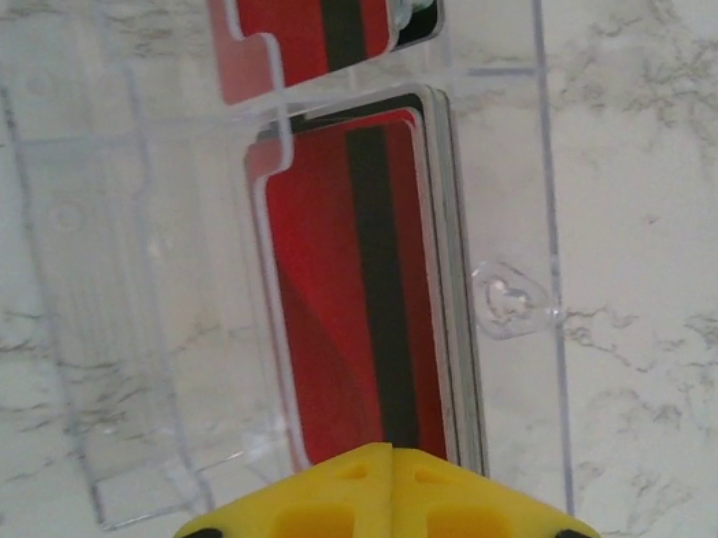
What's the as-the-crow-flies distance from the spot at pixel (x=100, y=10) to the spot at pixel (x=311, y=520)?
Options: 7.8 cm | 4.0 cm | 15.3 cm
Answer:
15.3 cm
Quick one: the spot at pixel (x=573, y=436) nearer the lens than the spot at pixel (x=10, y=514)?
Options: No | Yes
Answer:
No
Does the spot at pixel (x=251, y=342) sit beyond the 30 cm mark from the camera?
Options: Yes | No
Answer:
No
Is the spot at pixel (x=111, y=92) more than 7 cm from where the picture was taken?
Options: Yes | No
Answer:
Yes
